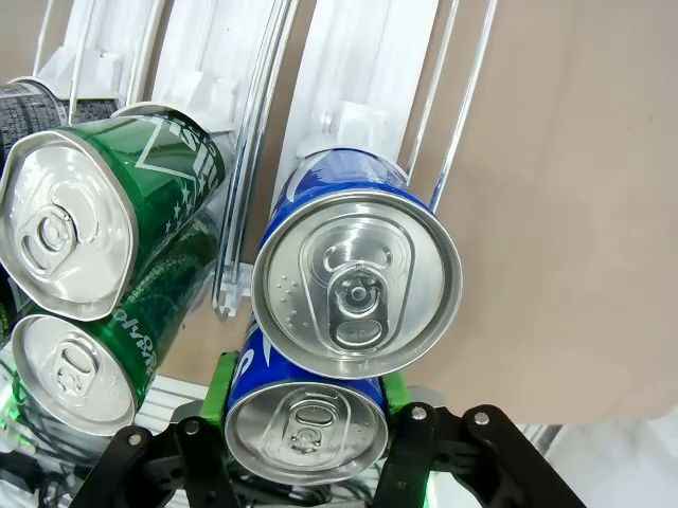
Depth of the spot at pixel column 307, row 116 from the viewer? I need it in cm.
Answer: 20.0 cm
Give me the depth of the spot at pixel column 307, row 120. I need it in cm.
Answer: 20.0 cm
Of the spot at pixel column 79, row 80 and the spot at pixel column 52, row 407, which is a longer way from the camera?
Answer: the spot at pixel column 79, row 80
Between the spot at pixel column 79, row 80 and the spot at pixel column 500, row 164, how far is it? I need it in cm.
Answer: 25.1 cm
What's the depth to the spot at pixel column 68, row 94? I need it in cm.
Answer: 14.8 cm
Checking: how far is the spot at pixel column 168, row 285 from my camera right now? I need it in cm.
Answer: 15.0 cm
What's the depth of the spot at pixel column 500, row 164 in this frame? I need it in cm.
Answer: 22.2 cm
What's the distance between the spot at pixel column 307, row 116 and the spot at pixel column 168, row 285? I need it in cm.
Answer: 11.5 cm
